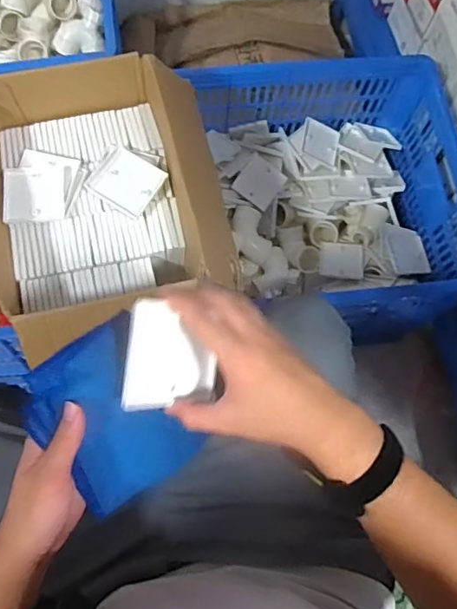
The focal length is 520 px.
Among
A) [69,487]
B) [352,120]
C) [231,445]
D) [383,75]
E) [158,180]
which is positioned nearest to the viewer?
[69,487]

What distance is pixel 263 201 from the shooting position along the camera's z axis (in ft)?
3.482

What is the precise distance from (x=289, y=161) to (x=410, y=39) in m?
0.429

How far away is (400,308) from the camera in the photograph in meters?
0.999

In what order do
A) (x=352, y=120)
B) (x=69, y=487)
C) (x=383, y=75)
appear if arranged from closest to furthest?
(x=69, y=487)
(x=383, y=75)
(x=352, y=120)

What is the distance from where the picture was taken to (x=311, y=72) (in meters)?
1.012

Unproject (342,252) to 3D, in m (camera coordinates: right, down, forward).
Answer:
(0.230, -0.104, 1.052)

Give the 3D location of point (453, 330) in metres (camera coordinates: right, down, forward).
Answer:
(0.467, 0.053, 1.089)

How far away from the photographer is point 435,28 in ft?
3.609

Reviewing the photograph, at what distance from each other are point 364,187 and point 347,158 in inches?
3.42

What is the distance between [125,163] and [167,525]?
50.9 cm

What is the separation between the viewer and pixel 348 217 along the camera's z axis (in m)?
1.153

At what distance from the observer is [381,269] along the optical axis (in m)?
1.055

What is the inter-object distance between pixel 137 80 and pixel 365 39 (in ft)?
2.775

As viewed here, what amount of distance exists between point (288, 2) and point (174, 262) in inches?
38.14

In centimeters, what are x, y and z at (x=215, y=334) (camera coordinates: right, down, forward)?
(-1.0, 2.2, 38.4)

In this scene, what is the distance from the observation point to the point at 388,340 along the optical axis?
1222mm

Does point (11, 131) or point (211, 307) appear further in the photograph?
point (11, 131)

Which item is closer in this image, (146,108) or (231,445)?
(231,445)

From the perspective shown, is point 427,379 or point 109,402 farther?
point 427,379

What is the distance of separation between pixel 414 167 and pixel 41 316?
843 millimetres

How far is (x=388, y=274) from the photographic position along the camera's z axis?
1.047 metres

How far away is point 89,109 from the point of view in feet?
2.671
